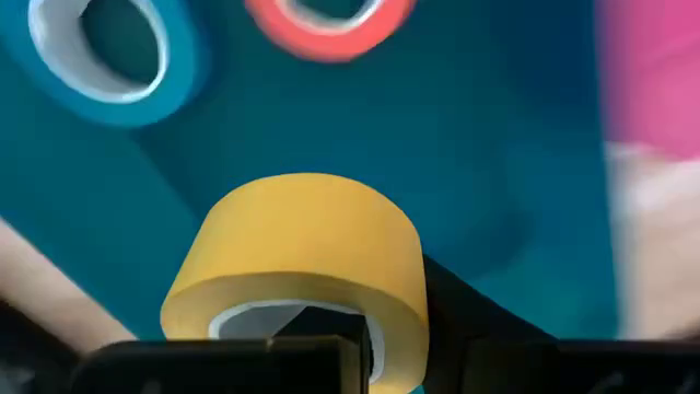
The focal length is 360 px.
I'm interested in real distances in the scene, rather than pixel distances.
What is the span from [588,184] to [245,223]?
0.206m

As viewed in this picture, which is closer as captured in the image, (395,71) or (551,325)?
(395,71)

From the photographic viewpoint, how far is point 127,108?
148 mm

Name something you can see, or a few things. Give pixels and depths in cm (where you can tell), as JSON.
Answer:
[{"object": "yellow ring-shaped tape roll", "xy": [301, 263]}, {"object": "blue plastic tray", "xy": [327, 142], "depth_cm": 18.0}]

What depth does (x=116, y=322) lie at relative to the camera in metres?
0.220

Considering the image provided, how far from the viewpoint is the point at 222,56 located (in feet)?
0.510

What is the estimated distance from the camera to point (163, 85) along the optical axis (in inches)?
5.74

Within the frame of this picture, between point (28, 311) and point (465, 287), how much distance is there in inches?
9.89

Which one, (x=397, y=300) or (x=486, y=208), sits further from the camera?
(x=486, y=208)

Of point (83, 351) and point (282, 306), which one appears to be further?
point (83, 351)

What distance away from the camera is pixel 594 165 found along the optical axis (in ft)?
0.650

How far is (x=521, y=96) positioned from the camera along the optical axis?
172 mm

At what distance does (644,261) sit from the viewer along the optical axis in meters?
0.239

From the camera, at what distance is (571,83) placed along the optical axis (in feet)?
0.569

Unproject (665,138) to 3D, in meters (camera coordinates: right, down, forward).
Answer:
(0.172, -0.034, 0.192)

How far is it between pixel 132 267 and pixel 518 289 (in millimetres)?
244

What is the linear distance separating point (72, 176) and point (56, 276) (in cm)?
6.8

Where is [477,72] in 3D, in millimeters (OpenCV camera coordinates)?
(59, -60, 167)
